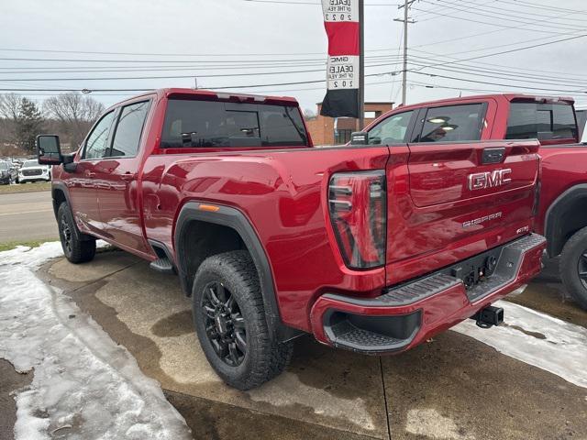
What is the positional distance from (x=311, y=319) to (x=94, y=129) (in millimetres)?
4078

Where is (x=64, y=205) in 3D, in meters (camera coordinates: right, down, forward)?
(-3.00, -0.19, 5.37)

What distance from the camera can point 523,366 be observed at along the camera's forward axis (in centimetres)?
285

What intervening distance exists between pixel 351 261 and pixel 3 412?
7.63 ft

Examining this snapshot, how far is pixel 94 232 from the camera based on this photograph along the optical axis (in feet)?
15.3

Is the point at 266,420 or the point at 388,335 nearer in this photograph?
the point at 388,335

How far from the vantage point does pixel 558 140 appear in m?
4.82

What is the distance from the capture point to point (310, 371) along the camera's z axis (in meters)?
2.84

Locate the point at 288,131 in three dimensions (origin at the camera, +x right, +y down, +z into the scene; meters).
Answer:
(-0.05, -0.93, 4.32)

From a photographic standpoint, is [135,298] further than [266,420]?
Yes

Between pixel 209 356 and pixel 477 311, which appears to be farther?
pixel 209 356

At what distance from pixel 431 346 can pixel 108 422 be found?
228cm

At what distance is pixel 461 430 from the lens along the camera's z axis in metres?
2.23

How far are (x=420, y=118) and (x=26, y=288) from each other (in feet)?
15.9

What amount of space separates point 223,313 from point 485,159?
1.81 m

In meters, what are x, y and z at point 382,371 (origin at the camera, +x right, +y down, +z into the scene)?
(0.62, 1.05, 2.83)

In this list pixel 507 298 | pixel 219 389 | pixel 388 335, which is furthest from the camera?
pixel 507 298

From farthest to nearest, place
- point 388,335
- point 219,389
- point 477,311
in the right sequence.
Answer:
point 219,389, point 477,311, point 388,335

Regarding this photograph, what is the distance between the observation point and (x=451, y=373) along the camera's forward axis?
278 centimetres

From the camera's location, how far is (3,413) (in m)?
2.45

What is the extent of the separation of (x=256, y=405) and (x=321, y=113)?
464 centimetres

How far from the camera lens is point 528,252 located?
261 centimetres

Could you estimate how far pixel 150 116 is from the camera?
3500 millimetres
